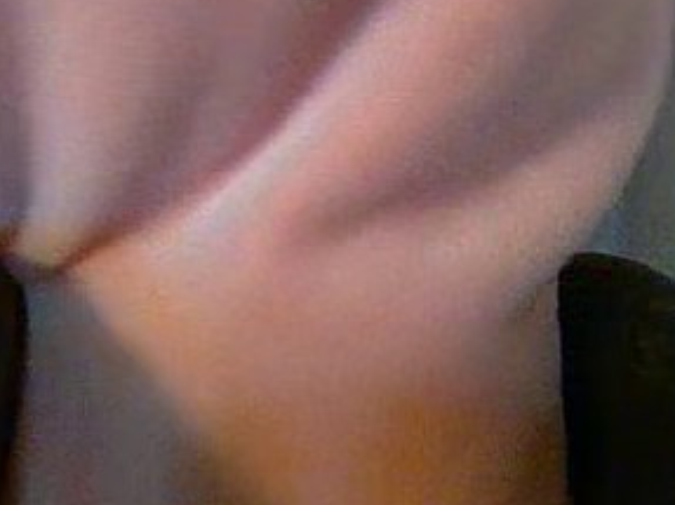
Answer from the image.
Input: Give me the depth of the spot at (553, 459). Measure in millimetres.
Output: 93 millimetres
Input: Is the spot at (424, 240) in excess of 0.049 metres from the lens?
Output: Yep
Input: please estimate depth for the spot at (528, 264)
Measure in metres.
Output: 0.090 metres
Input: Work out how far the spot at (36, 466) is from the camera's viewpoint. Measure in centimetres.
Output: 8.4 centimetres
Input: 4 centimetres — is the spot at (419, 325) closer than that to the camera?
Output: Nope
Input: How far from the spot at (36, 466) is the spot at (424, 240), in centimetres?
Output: 3.9 centimetres
